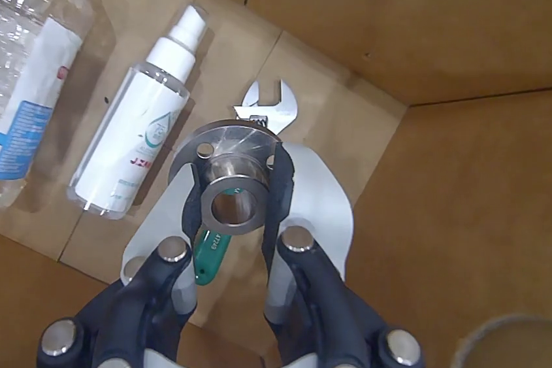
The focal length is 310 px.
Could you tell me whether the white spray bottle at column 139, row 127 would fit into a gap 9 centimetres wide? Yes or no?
yes
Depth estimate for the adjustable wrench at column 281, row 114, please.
21.4 centimetres
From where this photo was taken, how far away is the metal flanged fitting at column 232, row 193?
12.5 centimetres
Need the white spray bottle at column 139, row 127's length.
13.6 centimetres
